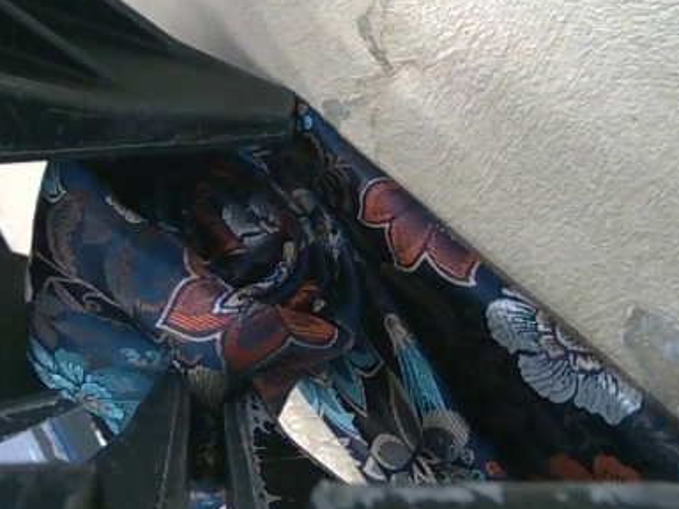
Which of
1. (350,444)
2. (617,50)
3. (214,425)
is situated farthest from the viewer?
(350,444)

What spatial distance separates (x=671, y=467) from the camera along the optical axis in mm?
120

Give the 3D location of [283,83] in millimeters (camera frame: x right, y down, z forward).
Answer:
(-12, -36, 161)

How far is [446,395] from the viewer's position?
14.2 centimetres

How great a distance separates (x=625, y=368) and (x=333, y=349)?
47 millimetres

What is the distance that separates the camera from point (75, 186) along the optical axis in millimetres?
141

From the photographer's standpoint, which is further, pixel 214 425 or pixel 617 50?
pixel 214 425

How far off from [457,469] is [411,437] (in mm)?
11

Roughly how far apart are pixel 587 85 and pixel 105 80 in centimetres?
8.0

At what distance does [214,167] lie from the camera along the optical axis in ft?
0.518

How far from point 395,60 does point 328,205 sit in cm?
3.3

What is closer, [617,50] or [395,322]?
[617,50]

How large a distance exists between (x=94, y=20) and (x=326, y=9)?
4.7 cm

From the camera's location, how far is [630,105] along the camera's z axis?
107mm

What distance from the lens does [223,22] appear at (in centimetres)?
16.9

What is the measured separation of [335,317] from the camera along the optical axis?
0.487 feet

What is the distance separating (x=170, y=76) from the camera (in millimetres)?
142

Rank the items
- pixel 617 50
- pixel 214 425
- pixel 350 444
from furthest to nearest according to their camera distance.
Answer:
pixel 350 444 > pixel 214 425 > pixel 617 50

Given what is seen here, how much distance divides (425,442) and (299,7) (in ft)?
0.280

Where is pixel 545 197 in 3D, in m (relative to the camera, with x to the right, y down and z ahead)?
(0.031, -0.009, 0.123)

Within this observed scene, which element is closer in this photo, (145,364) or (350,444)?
(145,364)

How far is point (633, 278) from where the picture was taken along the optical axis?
0.118m

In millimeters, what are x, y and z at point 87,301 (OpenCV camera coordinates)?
(-48, 9, 141)
